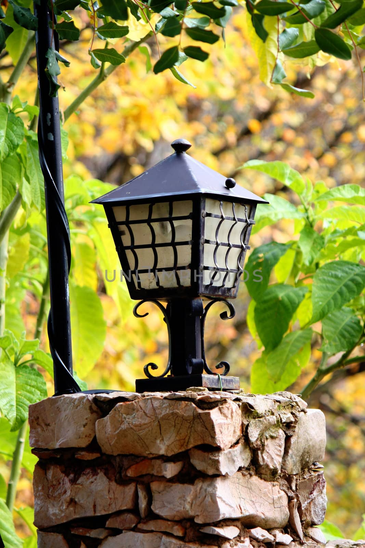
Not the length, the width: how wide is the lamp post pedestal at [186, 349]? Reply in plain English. It measures about 0.19 metres.
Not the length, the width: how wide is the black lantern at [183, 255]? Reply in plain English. It measures about 0.25 metres.
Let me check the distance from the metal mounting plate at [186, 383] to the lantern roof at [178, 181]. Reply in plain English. Just about 0.41 metres.
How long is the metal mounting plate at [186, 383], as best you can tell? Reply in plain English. Around 0.21 metres, longest side.
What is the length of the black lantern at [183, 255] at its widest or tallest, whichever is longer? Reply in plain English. About 0.50 metres.
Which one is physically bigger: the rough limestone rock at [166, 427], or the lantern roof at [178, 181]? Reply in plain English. the lantern roof
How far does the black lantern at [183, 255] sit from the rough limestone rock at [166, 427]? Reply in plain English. roughly 0.35 metres
